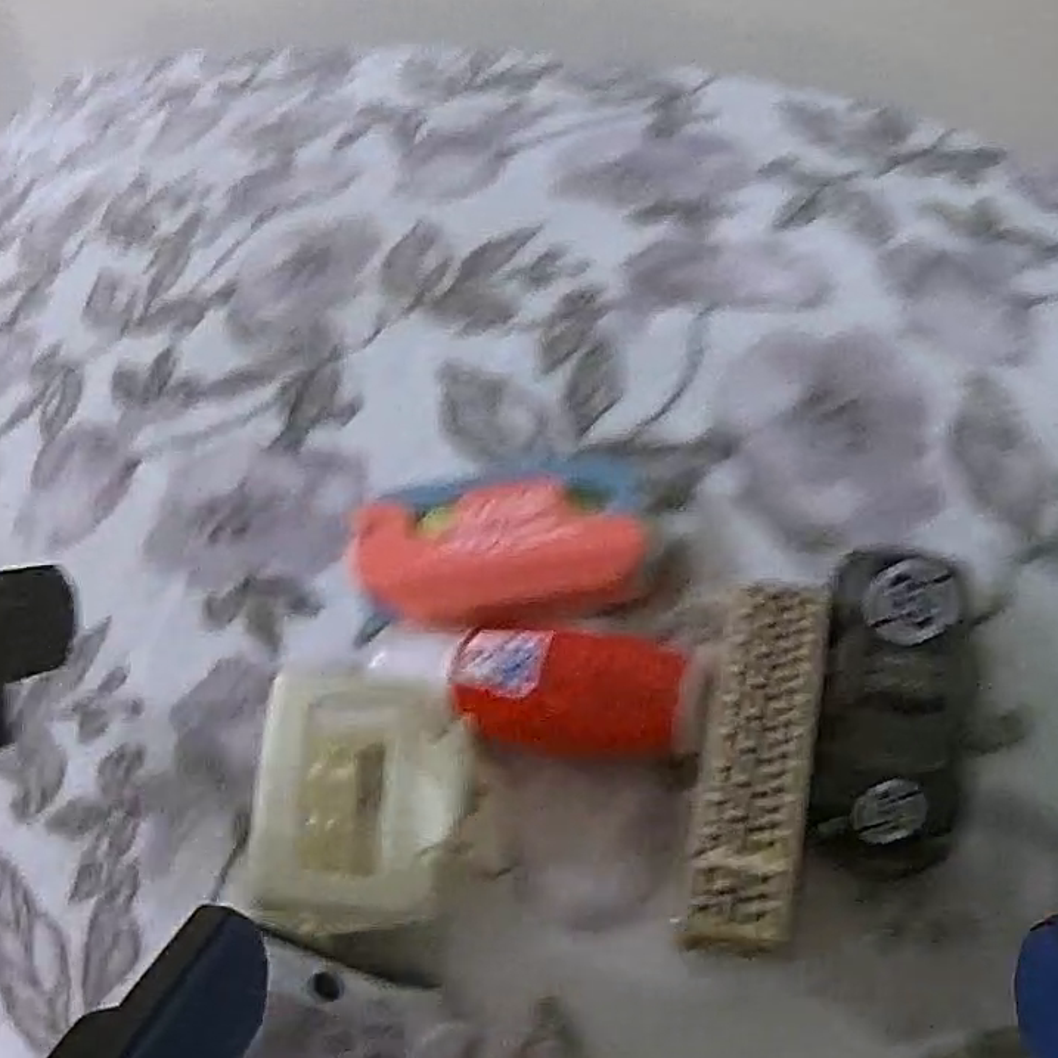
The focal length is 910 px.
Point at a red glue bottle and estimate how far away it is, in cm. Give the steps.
Location: (555, 691)
Edge pixels: (533, 749), (534, 628)
Size in pixels = √((534 - 533)² + (749 - 628)²) = 121 px
Real size ≈ 2.6 cm
Depth = focal length · real size / size in pixels = 910 · 2.6 / 121 = 19.6 cm
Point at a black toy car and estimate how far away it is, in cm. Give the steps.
Location: (899, 683)
Edge pixels: (879, 878), (913, 552)
Size in pixels = √((913 - 879)² + (878 - 552)²) = 328 px
Real size ≈ 6.9 cm
Depth = focal length · real size / size in pixels = 910 · 6.9 / 328 = 19.1 cm
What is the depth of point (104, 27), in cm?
53.4
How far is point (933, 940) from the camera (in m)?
0.173
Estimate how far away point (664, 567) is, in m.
0.224
